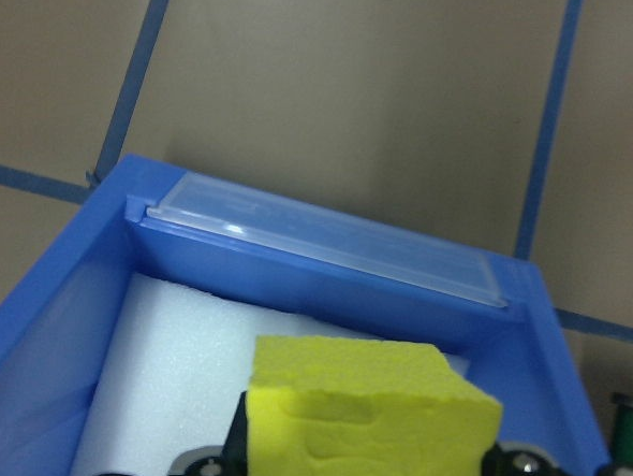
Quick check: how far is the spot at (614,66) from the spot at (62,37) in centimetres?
32 cm
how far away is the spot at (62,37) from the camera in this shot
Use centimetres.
27 cm
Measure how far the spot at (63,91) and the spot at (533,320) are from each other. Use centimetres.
26 cm
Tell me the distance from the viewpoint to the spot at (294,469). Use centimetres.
11 cm
